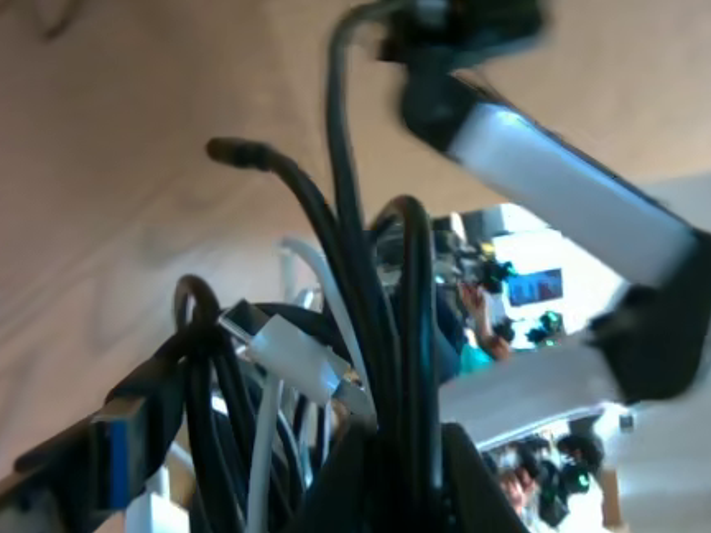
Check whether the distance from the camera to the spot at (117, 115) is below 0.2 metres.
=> Nope.
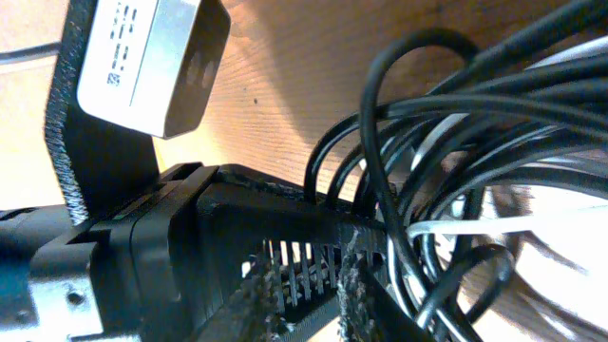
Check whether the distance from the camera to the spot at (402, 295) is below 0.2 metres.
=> Yep.
